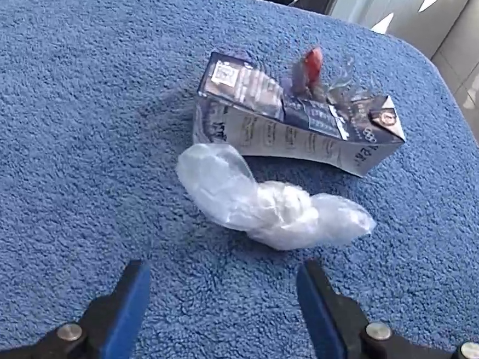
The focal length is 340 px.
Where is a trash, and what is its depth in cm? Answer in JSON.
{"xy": [276, 214], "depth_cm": 16.5}
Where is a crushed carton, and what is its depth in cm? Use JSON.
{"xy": [242, 107], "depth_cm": 17.6}
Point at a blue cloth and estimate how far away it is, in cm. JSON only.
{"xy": [2, 196], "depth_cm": 16.6}
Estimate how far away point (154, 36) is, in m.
0.272
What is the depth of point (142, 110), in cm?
21.8
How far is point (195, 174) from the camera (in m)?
0.140
